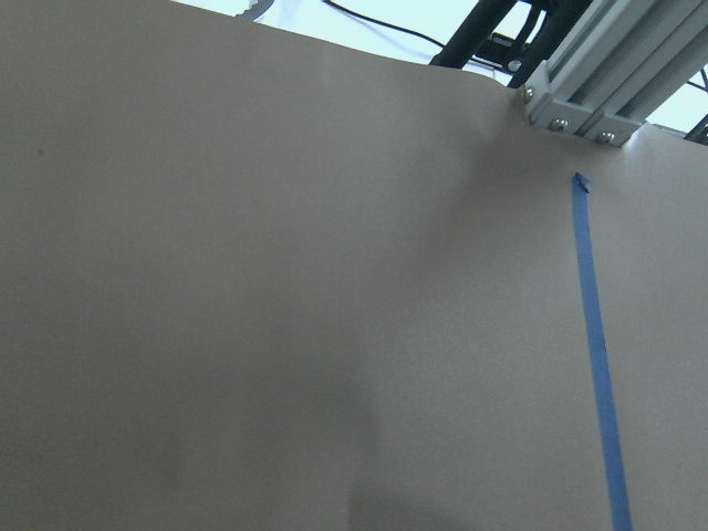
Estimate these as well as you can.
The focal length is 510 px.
Point [368, 398] lies at roughly 8.7 inches from the camera.
From the camera's viewpoint, the farther of point [687, 302] and point [148, 493] is point [687, 302].
From where the picture was taken, point [132, 186] is about 9.2 inches away.
